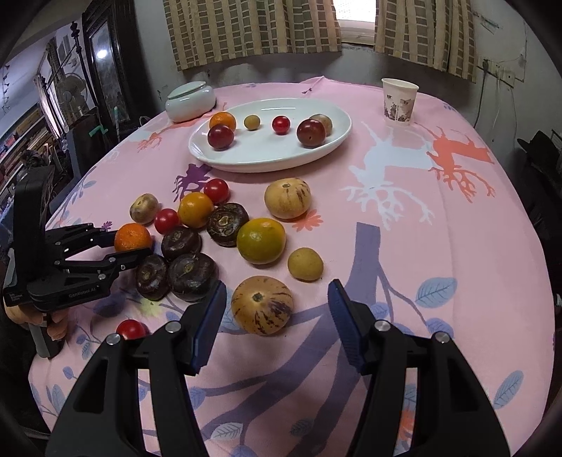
Estimate the true distance between the point at (244,400) and the striped melon at pixel (262,305).
73 millimeters.
Estimate the true distance between the point at (438,188) and the point at (293,359).
242 millimeters.
Estimate the true distance between the point at (144,72) and the point at (317,385).
1775 millimeters.
Estimate the true distance between the point at (349,344) and the point at (126,260).
195 millimeters.
At what distance from the camera does the striped melon at pixel (262,305) appear?
130 millimeters.
